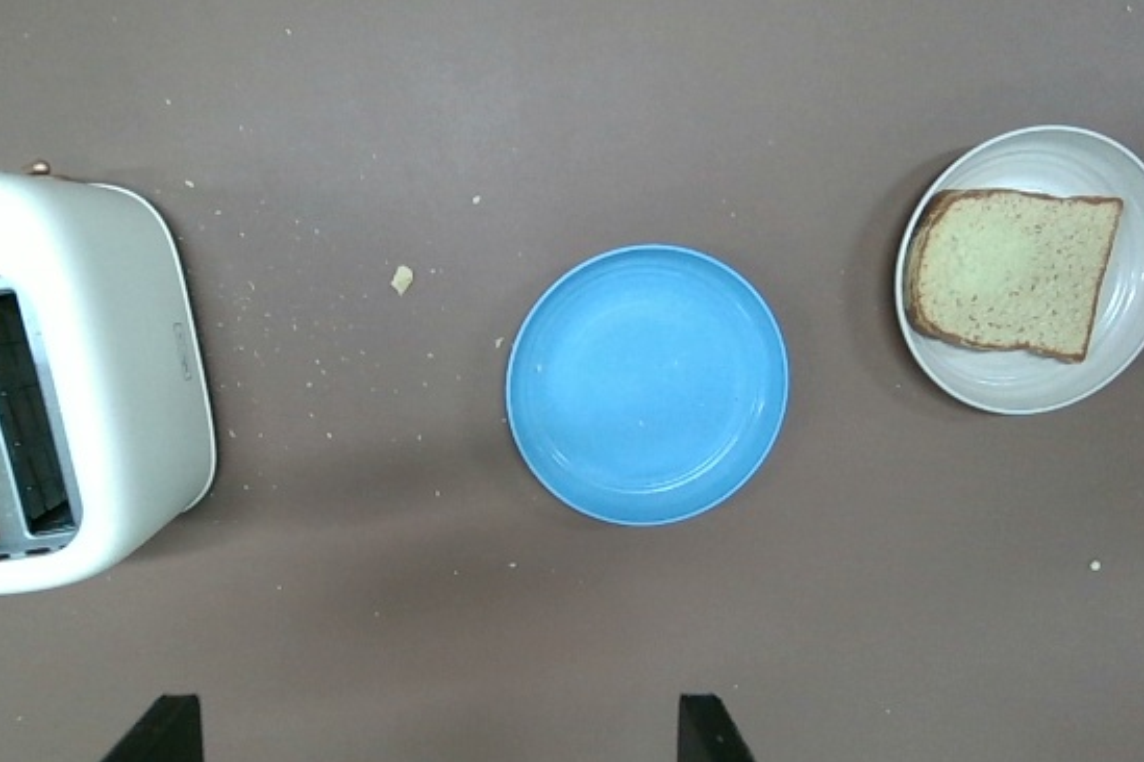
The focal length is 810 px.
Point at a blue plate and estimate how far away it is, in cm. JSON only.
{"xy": [647, 375], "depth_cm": 57.9}
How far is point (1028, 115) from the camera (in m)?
0.558
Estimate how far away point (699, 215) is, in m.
0.564
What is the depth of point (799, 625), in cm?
62.4
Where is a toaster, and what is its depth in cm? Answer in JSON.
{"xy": [51, 284], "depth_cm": 40.4}
